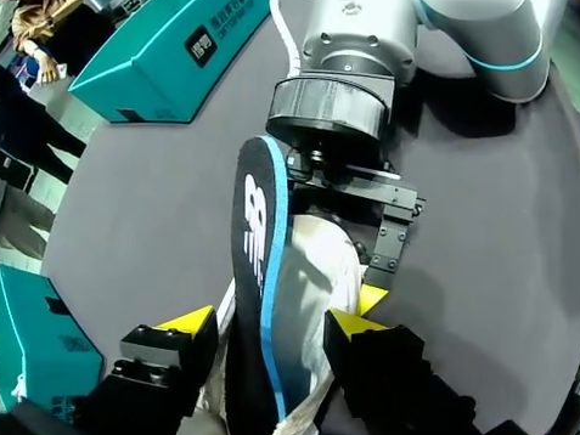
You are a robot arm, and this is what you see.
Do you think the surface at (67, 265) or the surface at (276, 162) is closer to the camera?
The surface at (276, 162).
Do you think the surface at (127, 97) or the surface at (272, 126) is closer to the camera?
The surface at (272, 126).
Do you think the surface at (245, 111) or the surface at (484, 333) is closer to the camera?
The surface at (484, 333).
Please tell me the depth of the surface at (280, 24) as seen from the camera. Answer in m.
0.203 meters.
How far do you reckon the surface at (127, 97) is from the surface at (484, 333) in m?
0.562 meters.
